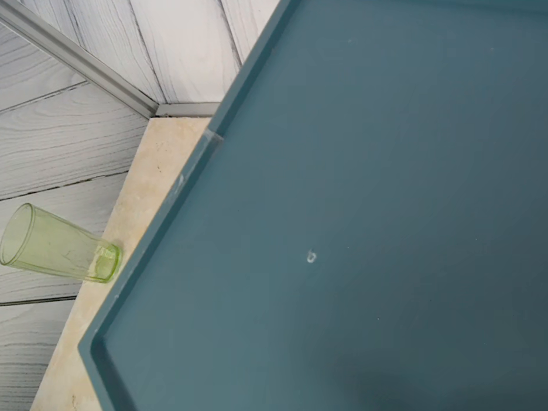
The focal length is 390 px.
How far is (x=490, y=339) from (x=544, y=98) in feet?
0.22

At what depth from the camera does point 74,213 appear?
70.5 cm

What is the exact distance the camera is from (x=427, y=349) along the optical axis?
104mm

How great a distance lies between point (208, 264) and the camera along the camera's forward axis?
169mm

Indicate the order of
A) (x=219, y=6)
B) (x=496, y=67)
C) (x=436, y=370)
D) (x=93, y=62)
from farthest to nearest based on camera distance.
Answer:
(x=93, y=62) → (x=219, y=6) → (x=496, y=67) → (x=436, y=370)

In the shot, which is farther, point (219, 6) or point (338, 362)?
point (219, 6)

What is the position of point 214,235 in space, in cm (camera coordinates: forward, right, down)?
(17.3, -2.5, 1.3)

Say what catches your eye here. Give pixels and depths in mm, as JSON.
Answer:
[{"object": "cup", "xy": [58, 245], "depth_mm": 559}]

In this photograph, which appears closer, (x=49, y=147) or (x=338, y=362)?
(x=338, y=362)

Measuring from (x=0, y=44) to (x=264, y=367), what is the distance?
689mm

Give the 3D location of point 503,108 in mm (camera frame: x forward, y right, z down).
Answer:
(118, 71, -27)

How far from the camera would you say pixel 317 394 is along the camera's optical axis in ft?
0.39

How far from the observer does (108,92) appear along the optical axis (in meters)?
0.70

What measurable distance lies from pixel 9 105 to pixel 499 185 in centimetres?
71.7

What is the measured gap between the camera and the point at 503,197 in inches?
4.26

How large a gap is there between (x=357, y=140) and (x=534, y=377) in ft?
0.30

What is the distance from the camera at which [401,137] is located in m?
0.14

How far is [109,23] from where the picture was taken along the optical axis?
56.2cm
